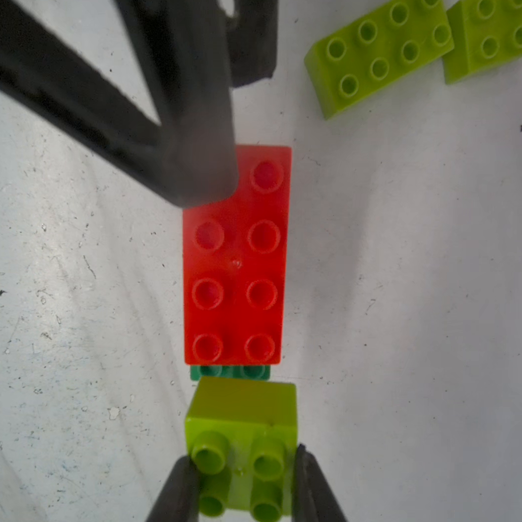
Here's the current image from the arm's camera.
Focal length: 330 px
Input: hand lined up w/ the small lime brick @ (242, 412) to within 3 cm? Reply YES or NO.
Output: YES
